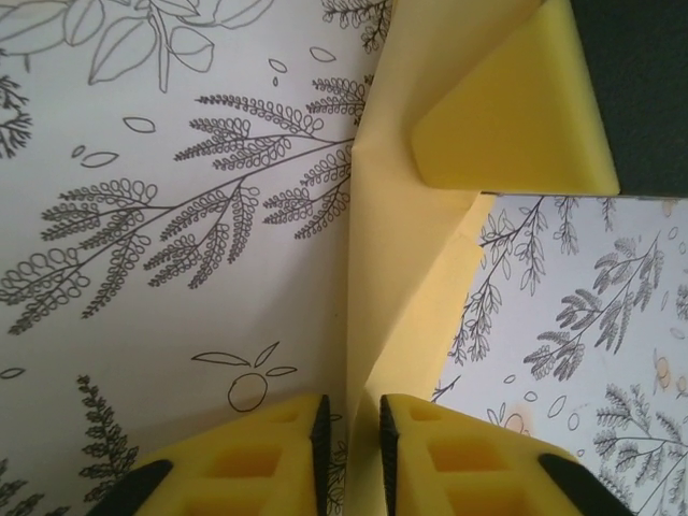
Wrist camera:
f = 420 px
(1) I need the depth offset of the surface at (284, 312) relative to the surface at (589, 34), please. Report lengths in m. Leave out the unit.
Solution: 0.026
(2) I need the depth offset of the paper near (409, 280) relative to the surface at (41, 358), please. Report lengths in m. Leave out the unit.
Solution: 0.033
(3) Depth of the surface at (340, 214) from the viewer? Report lengths in m. Leave out the unit.
Solution: 0.103
(4) Estimate, in the real 3D scene, the distance from the surface at (40, 368) to the paper near (409, 280). Report lengths in m. Leave out the unit.
Solution: 0.076
